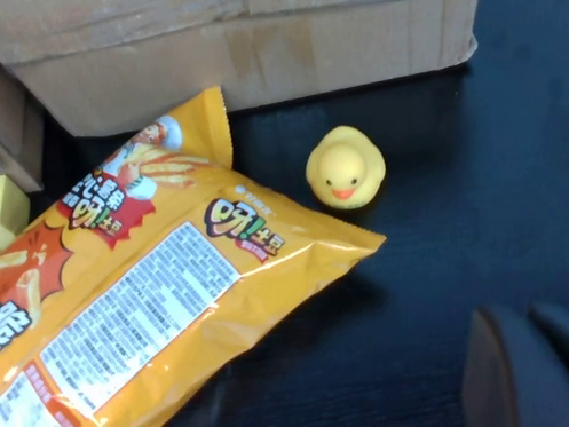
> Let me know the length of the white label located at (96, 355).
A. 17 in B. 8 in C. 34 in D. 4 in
D
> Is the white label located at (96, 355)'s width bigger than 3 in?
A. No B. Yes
A
